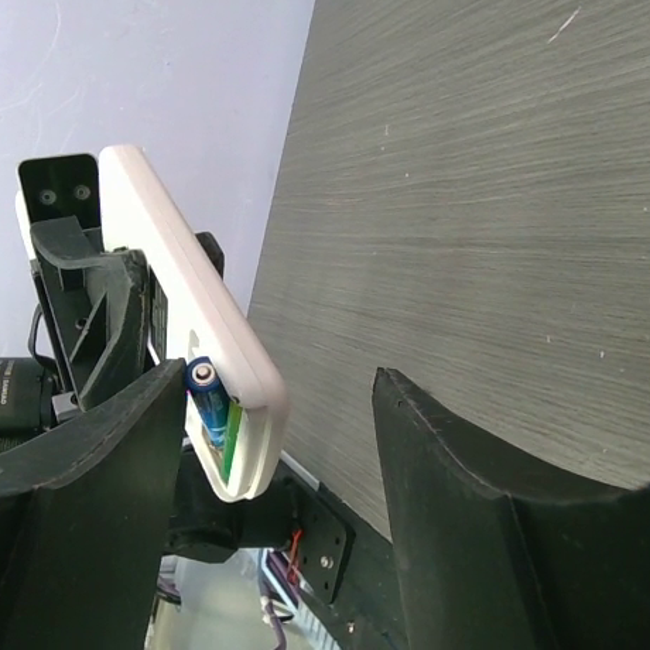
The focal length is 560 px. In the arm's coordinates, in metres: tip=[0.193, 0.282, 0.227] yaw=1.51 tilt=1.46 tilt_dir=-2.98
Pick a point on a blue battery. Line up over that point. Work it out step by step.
Blue battery: pixel (204, 382)
Spot straight below the gripper: (278, 377)
Error right in the image ≈ -0.005 m
Error up in the image ≈ -0.003 m
Image right, in the arm's axes = (cos(yaw), sin(yaw)) = (cos(1.51), sin(1.51)) = (0.061, 0.998)
Image up, in the arm's axes = (-sin(yaw), cos(yaw)) = (-0.998, 0.061)
Move = error right · image right + error up · image up = -0.005 · (0.061, 0.998) + (-0.003) · (-0.998, 0.061) = (0.003, -0.005) m
Goal = tip + move = (0.193, 0.282) + (0.003, -0.005) = (0.196, 0.277) m
Distance to move = √(0.003² + (-0.005)²) = 0.006 m
Lined up before moving (within 0.02 m)? 0.006 < 0.02, so yes
